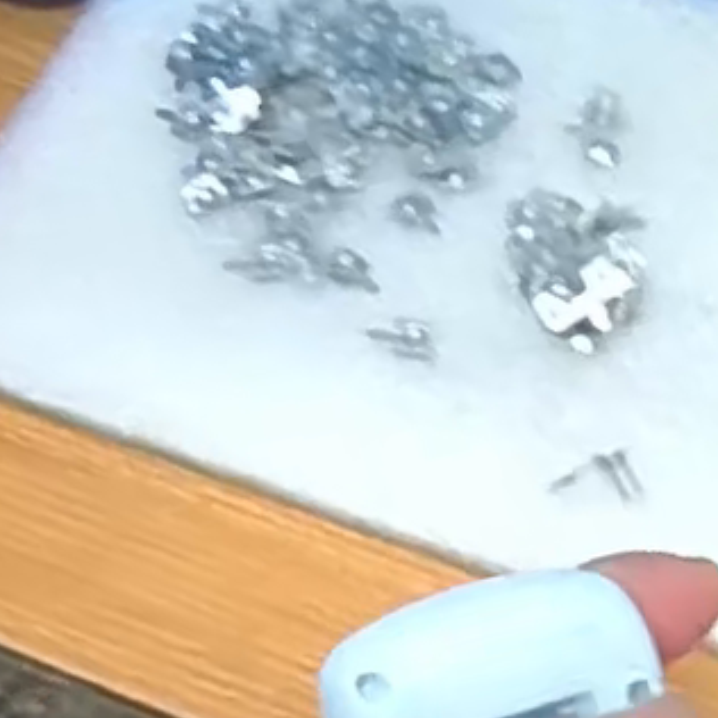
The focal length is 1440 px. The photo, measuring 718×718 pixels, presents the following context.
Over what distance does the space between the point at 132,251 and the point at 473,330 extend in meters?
0.084

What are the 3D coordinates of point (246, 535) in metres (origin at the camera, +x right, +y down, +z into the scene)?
(-0.025, 0.039, 0.319)

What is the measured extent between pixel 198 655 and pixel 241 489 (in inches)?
1.55

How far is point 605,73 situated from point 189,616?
0.586 ft

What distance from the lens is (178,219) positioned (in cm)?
35.1

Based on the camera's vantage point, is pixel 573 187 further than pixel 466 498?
Yes

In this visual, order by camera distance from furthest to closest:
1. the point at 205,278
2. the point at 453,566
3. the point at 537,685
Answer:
the point at 205,278, the point at 453,566, the point at 537,685

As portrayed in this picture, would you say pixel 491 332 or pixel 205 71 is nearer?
pixel 491 332

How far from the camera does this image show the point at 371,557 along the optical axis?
31.5cm

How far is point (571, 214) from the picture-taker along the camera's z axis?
347mm

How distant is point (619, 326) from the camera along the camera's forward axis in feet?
1.102

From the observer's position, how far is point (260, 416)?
1.080 feet

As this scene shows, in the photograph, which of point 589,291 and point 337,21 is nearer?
point 589,291

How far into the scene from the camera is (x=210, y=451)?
32.6cm

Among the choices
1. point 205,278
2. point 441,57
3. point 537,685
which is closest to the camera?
point 537,685

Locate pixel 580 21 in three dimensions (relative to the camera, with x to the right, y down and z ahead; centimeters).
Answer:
(6.0, -9.1, 38.7)

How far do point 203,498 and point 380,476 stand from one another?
0.132 ft

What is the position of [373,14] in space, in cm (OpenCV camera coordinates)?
(0.4, -9.2, 38.7)

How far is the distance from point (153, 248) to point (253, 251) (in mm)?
24

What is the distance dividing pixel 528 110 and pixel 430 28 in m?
0.037

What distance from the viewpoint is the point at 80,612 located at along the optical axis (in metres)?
0.307

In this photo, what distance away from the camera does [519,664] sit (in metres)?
0.214

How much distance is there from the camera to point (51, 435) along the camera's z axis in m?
0.330
